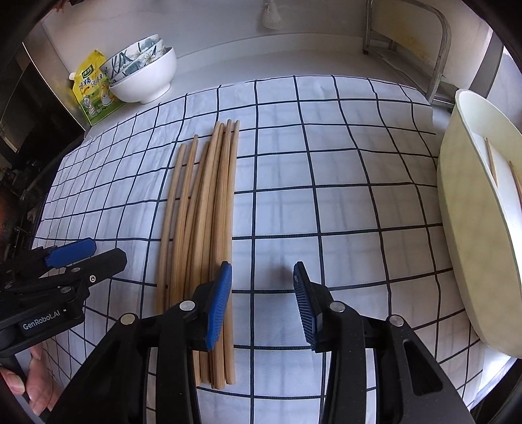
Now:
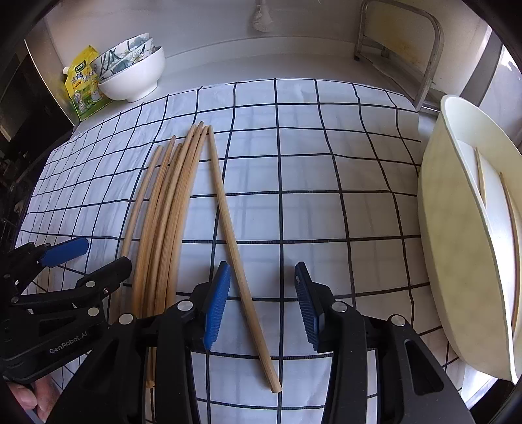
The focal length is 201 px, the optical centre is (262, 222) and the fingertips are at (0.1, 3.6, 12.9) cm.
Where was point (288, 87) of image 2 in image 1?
[308, 84]
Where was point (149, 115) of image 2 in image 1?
[168, 116]
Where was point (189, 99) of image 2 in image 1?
[209, 98]
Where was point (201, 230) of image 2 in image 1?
[239, 227]
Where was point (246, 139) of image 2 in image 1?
[273, 136]
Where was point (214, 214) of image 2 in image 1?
[251, 210]
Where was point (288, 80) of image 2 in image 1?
[307, 77]
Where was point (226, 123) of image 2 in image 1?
[251, 120]
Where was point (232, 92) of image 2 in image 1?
[253, 90]
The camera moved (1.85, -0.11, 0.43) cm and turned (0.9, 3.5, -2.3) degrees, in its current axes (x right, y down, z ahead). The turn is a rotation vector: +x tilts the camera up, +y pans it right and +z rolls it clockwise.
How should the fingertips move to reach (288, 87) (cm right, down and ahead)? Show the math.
Same point in image 1: (308, 84)
Lens distortion: too large to triangulate
Depth by eye ≈ 18.8 cm
Right of the camera ≈ 3.0 cm
Down from the camera ≈ -15.2 cm
Offset = (right, down, depth) − fingertips = (3.0, -15.2, 18.8) − (0.1, 3.6, 12.9) = (2.9, -18.8, 5.9) cm
Is that point where the fingertips would close? no
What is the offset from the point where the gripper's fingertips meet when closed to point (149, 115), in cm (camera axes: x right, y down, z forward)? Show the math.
Same point in image 1: (168, 116)
Lens distortion: too large to triangulate
Depth by eye ≈ 21.1 cm
Right of the camera ≈ -15.2 cm
Down from the camera ≈ -14.4 cm
Offset = (right, down, depth) − fingertips = (-15.2, -14.4, 21.1) − (0.1, 3.6, 12.9) = (-15.3, -18.0, 8.2) cm
Is that point where the fingertips would close? no
